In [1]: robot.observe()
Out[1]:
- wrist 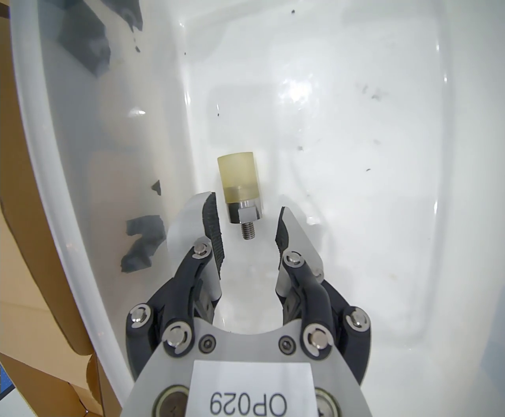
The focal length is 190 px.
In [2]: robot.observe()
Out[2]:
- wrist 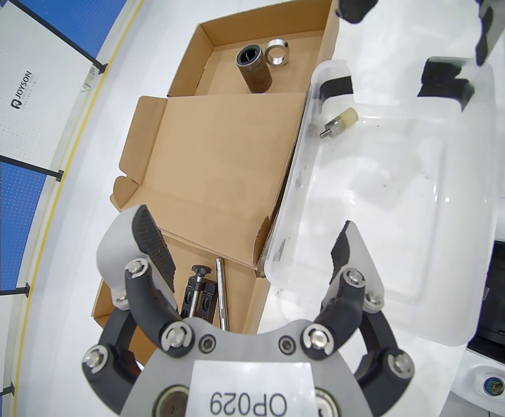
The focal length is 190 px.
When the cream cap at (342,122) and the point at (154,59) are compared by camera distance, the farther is the point at (154,59).
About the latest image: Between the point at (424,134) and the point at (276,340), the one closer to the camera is the point at (276,340).
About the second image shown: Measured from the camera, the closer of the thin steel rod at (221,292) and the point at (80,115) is the thin steel rod at (221,292).
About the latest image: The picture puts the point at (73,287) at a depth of 163.9 cm.
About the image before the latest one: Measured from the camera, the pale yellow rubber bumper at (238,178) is 11.6 cm away.
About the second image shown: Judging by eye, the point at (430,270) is 23.0 cm from the camera.
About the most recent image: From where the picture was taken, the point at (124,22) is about 225.2 cm away.
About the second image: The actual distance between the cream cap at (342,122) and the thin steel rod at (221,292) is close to 34.1 cm.
